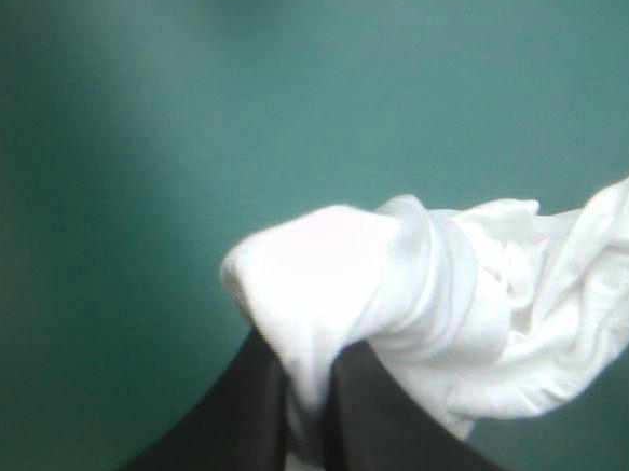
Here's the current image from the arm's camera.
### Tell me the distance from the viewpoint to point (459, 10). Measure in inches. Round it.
Maybe 21 in.

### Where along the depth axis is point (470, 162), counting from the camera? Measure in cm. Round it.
Somewhere near 48 cm.

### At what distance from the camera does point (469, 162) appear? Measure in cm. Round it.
Maybe 48 cm.

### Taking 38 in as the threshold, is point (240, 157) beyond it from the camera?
No

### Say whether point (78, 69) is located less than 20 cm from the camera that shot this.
No

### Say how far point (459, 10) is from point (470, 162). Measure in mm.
I'd say 176 mm.

